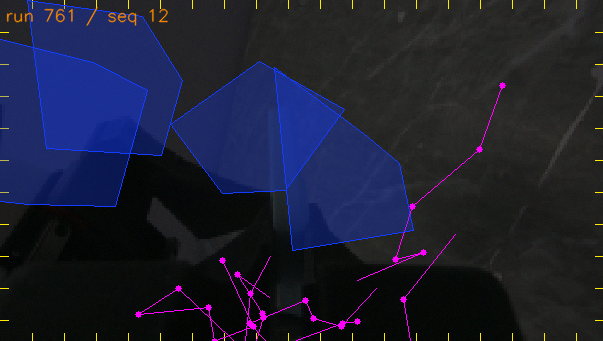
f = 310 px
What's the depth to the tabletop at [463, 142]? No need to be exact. 27 centimetres.
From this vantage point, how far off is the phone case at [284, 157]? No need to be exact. 12 centimetres.
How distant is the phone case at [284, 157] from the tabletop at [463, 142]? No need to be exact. 21 centimetres.
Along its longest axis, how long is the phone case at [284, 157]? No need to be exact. 9 centimetres.
